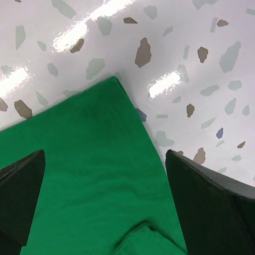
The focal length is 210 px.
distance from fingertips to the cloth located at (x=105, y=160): 6 centimeters.
